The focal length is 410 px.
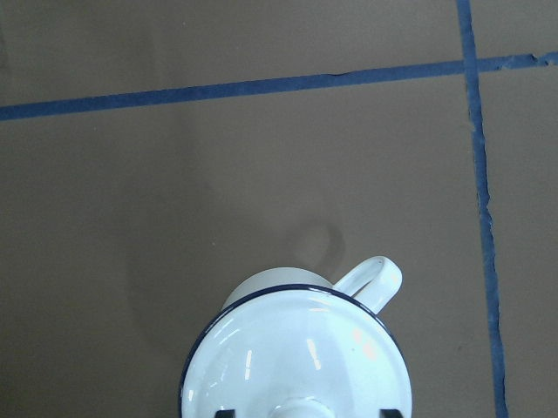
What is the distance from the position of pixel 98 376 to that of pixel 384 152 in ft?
0.84

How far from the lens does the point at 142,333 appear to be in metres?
0.28

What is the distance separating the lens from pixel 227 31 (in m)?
0.28

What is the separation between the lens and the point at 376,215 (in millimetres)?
288

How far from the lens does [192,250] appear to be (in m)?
0.28

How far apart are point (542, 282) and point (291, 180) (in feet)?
0.64

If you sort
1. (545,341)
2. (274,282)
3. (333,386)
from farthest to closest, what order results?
(545,341) → (274,282) → (333,386)

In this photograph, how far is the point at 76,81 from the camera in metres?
0.28

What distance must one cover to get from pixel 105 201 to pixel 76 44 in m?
0.11

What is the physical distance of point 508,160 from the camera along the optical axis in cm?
29.0

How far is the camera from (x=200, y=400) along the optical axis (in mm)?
180

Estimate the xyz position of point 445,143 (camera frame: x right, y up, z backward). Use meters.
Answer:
(0.118, 0.049, -0.288)

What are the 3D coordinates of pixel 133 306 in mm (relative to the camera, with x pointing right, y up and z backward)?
(-102, -67, -284)

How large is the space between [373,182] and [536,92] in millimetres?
135

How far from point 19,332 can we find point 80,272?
60mm

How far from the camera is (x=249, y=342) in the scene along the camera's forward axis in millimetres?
179

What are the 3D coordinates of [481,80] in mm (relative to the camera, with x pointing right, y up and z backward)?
(144, 93, -288)

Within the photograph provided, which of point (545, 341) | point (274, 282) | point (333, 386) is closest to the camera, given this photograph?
point (333, 386)

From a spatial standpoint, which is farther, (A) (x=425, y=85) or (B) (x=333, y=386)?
(A) (x=425, y=85)

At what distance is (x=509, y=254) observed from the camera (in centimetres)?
29.1

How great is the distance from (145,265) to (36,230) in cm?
7.9

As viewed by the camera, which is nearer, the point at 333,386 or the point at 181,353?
the point at 333,386

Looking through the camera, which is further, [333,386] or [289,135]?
[289,135]
